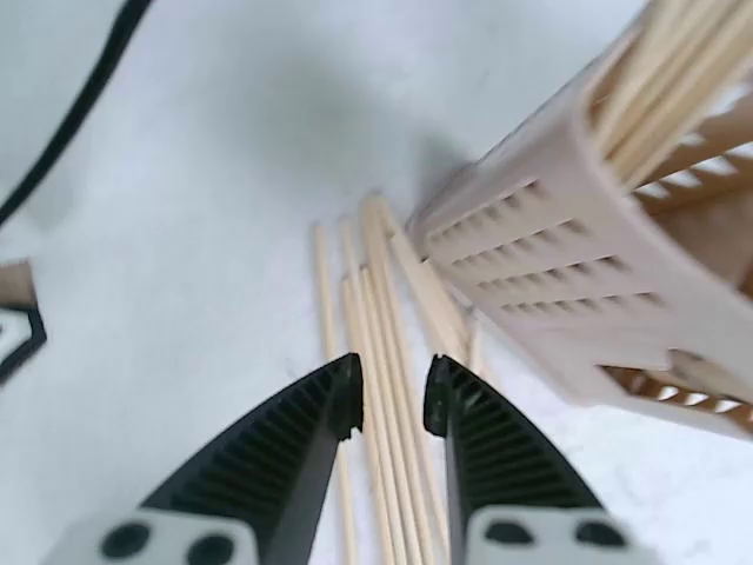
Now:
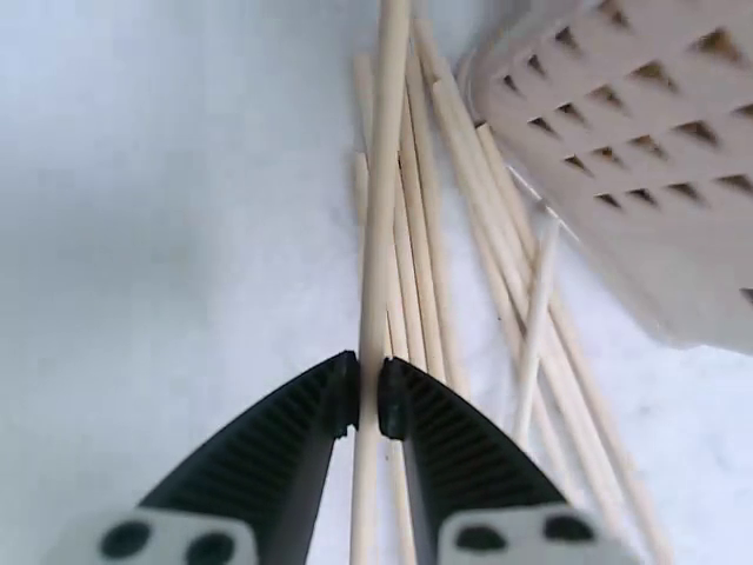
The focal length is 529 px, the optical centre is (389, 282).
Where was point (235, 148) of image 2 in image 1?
[264, 286]
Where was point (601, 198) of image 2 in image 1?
[504, 305]
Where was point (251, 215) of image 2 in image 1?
[274, 329]
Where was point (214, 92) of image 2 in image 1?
[250, 251]
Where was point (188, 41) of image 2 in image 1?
[234, 222]
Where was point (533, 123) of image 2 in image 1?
[455, 260]
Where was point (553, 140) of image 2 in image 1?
[468, 271]
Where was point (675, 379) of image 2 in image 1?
[582, 429]
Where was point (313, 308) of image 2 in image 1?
hidden
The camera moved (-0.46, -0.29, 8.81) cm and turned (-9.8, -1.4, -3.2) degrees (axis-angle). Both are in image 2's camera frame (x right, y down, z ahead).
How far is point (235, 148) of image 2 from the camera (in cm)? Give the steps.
In image 1: (264, 286)
Lens distortion: small
Corrected for the turn = (264, 286) rotated by (9.8, 1.4, 3.2) degrees = (278, 188)
Shift in x = 278 - 235 = 43 px
Pixels from centre = 278 - 389 = -111 px
Depth = (focal length * move right - pixels from centre * move ahead) / shift = (529 * (-0.46) - (-111) * 8.81) / 43 = (-243.34 - (-977.91)) / 43 = 734.57 / 43 = 17.1 cm
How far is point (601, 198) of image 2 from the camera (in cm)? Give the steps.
In image 1: (504, 305)
Lens distortion: small
Corrected for the turn = (504, 305) rotated by (9.8, 1.4, 3.2) degrees = (519, 221)
Shift in x = 519 - 601 = -82 px
Pixels from centre = 519 - 389 = 130 px
Depth = (focal length * move right - pixels from centre * move ahead) / shift = (529 * (-0.46) - 130 * 8.81) / (-82) = (-243.34 - 1145.3) / (-82) = -1388.64 / (-82) = 16.9 cm
